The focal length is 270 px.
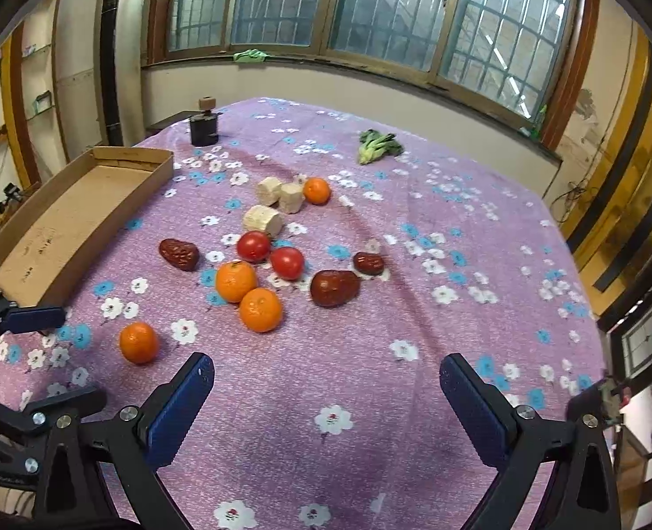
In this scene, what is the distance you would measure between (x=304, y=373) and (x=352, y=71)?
1.38m

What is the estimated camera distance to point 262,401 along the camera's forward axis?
166 millimetres

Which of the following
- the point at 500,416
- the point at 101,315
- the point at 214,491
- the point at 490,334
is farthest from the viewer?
the point at 490,334

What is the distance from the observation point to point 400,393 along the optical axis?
0.603 ft

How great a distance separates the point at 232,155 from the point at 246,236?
23.6 cm

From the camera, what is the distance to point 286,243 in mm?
279

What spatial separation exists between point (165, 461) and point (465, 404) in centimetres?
10.3

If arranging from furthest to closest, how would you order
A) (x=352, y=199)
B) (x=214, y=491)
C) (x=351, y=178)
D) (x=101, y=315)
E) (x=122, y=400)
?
(x=351, y=178)
(x=352, y=199)
(x=101, y=315)
(x=122, y=400)
(x=214, y=491)

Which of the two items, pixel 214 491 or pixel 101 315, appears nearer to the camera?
pixel 214 491

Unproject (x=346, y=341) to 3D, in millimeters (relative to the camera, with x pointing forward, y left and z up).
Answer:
(213, -17, -61)

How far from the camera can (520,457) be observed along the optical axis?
4.1cm

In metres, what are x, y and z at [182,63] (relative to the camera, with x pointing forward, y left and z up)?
(1.254, 0.951, 1.360)

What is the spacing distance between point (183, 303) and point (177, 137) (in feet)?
1.35

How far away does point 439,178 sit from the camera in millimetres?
481

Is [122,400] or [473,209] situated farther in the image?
[473,209]

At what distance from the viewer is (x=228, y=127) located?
20.24 inches

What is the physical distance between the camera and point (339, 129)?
574mm

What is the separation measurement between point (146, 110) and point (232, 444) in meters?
2.38

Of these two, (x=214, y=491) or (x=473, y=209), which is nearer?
(x=214, y=491)

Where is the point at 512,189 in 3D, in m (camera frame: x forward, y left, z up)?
(0.557, -0.474, 0.198)

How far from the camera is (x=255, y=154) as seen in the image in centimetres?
38.8

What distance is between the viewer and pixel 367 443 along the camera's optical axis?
0.15 m

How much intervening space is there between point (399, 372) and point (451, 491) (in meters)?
0.11
